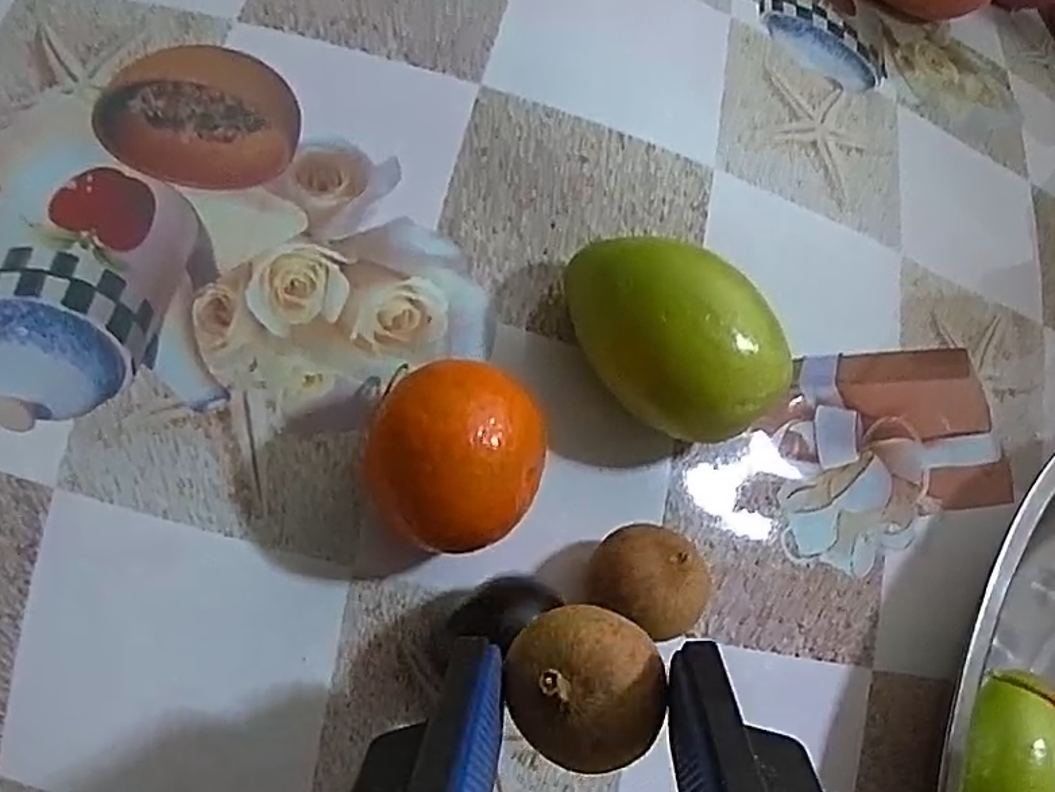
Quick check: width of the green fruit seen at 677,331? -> 2.0 inches.
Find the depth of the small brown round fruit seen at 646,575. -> 6.5 inches.
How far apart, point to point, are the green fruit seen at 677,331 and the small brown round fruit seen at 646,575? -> 2.0 inches.
